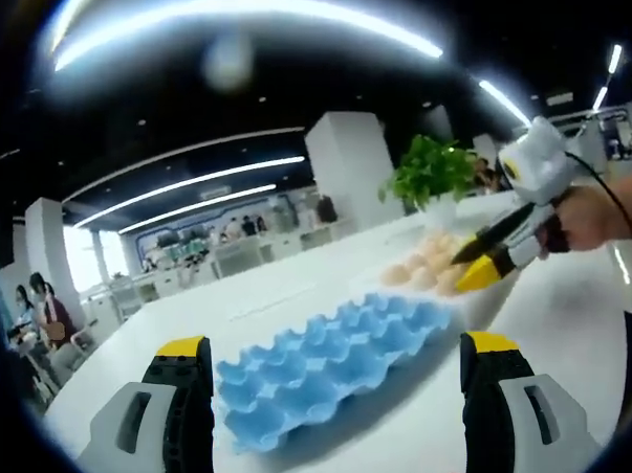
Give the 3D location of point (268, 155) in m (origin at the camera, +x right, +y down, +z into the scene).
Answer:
(-1.089, -1.829, 4.739)

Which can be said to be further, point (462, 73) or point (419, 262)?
point (462, 73)

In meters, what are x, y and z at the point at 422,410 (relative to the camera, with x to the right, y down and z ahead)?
(0.079, 0.137, 0.118)

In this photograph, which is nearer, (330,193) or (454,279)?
(454,279)

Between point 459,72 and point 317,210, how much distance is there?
354.1 centimetres

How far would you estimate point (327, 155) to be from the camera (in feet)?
11.828

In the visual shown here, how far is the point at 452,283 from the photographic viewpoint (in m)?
0.222

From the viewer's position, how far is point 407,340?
0.187m

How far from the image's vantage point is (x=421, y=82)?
2798mm

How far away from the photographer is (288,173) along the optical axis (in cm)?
535.1

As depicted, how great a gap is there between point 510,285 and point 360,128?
3.736 m

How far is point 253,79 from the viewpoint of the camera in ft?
7.198

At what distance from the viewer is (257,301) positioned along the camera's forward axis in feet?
1.720

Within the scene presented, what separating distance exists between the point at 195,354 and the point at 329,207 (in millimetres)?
3320

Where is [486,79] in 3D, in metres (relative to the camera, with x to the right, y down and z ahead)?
(2.947, -2.815, 2.274)

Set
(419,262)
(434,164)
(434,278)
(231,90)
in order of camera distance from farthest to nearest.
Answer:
(231,90), (434,164), (419,262), (434,278)

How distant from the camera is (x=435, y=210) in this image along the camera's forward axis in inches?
27.44

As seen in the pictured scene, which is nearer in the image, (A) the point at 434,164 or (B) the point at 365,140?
(A) the point at 434,164

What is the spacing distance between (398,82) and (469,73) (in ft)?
4.522

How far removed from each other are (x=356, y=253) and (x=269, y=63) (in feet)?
8.331

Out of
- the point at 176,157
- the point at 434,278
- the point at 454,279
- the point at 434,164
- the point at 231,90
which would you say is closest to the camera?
the point at 454,279

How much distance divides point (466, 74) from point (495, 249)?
14.362 ft

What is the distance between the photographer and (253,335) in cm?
34.6
